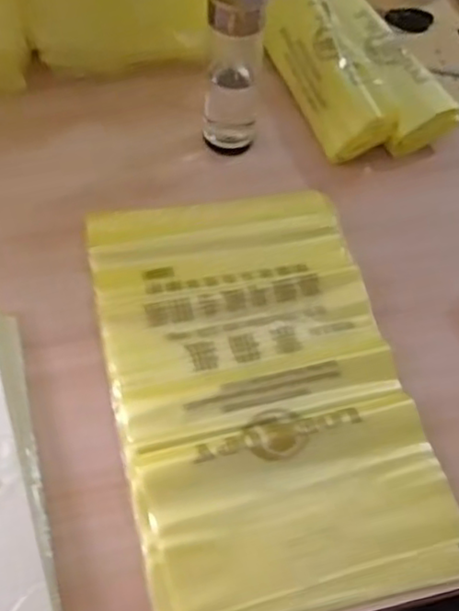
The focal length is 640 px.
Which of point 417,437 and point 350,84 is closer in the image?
point 417,437

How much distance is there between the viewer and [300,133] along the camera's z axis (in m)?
0.89

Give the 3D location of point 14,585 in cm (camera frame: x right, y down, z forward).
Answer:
(-18.1, 23.7, 50.9)

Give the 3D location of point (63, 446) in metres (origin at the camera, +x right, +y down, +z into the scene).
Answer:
(-0.161, 0.140, 0.610)

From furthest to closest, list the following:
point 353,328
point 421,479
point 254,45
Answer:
point 254,45 > point 353,328 > point 421,479

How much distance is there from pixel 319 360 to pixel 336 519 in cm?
17.5

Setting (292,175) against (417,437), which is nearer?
(417,437)

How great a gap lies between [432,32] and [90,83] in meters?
0.49

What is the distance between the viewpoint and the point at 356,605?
0.53 metres

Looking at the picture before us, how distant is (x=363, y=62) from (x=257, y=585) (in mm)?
679

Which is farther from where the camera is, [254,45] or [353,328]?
[254,45]

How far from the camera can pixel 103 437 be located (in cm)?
62.6

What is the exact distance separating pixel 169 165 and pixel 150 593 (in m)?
0.55

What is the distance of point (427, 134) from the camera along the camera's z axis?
2.845 feet

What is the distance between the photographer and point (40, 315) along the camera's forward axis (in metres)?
0.71

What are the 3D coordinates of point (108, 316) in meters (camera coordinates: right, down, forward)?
(-0.129, 0.018, 0.697)

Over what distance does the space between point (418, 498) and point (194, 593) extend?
22.8 centimetres

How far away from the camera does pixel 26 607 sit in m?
0.50

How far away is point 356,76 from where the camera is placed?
871 millimetres

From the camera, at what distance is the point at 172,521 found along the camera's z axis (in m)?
0.56

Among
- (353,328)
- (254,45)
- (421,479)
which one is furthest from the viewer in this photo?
(254,45)

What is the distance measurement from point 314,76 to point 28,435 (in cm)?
59.1

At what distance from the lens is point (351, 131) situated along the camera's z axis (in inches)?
32.93
